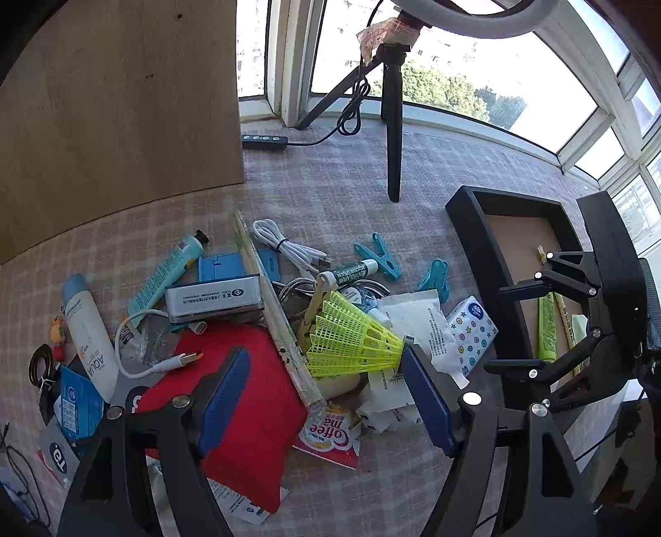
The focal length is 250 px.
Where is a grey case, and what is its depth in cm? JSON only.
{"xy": [215, 300], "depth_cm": 15.1}
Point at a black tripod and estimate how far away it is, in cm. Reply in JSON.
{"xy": [393, 124], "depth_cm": 23.3}
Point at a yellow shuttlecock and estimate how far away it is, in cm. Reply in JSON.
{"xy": [355, 343], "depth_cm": 15.2}
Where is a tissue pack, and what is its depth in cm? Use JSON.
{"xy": [471, 330], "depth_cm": 21.7}
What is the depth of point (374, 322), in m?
0.166
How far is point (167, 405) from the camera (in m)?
0.067
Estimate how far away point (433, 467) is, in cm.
18.8
